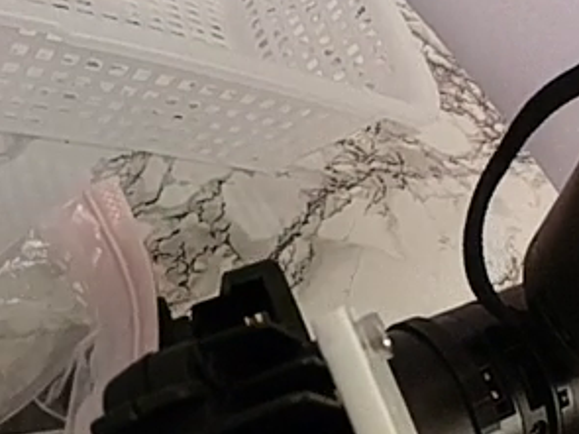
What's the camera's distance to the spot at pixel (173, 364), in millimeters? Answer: ~73 millimeters
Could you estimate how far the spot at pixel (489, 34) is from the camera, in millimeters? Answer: ~695 millimeters
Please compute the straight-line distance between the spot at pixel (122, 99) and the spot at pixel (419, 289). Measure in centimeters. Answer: ~23.1 centimeters
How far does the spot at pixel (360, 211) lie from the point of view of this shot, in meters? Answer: ~0.427 meters
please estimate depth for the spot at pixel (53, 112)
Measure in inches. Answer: ~11.0 inches
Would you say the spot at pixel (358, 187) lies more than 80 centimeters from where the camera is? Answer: nope
